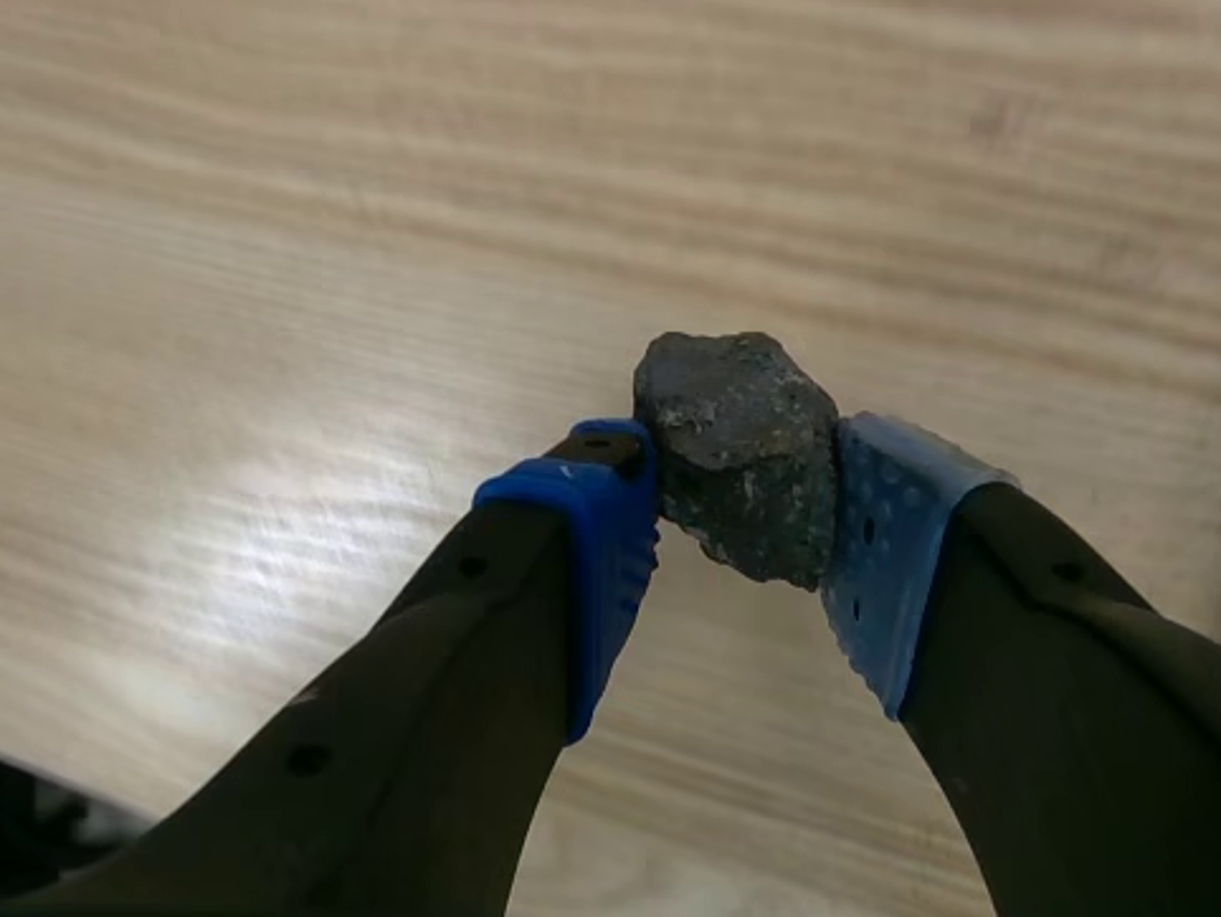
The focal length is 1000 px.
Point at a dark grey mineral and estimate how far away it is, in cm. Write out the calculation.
Pixel: (738, 421)
Endpoints: (731, 566), (737, 336)
Apparent size = sqrt((737 - 731)^2 + (566 - 336)^2) = 230 px
Real size: about 3.0 cm
Distance = focal length * real size / apparent size = 1000 * 3.0 / 230 = 13.0 cm
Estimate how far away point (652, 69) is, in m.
0.126
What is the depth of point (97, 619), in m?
0.187
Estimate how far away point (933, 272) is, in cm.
12.1
